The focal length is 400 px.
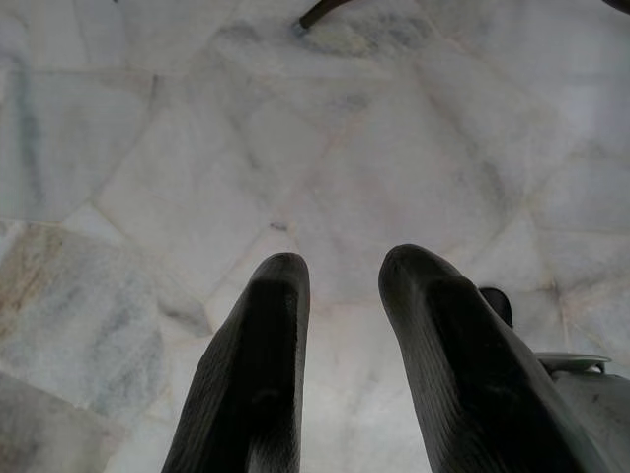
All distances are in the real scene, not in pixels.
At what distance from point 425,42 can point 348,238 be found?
38.0cm

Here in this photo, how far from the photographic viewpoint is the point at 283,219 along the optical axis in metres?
0.728

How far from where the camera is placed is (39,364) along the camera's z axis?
81.3cm

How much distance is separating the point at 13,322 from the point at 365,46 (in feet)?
2.959

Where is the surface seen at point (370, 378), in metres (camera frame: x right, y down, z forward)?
(0.095, 0.245, 0.682)

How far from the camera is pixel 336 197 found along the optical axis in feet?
2.339

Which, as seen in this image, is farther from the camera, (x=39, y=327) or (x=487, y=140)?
(x=39, y=327)

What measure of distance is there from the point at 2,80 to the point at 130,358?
68.9 centimetres

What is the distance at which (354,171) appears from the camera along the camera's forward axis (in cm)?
71.2

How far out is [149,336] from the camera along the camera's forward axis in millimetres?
766

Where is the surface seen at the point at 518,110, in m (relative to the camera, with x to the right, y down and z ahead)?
(0.344, -0.213, 0.668)

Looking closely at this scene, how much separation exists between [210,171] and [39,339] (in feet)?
1.636

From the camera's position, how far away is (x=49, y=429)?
31.59 inches

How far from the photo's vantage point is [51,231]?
32.72 inches

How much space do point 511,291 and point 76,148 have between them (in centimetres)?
89.5

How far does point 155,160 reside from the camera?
0.801 metres

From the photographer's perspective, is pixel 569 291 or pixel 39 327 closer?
pixel 569 291

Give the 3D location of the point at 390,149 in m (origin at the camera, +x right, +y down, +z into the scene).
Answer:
(0.133, -0.152, 0.703)

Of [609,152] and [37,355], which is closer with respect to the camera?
[609,152]

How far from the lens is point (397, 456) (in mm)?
670

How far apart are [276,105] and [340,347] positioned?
45.7 centimetres
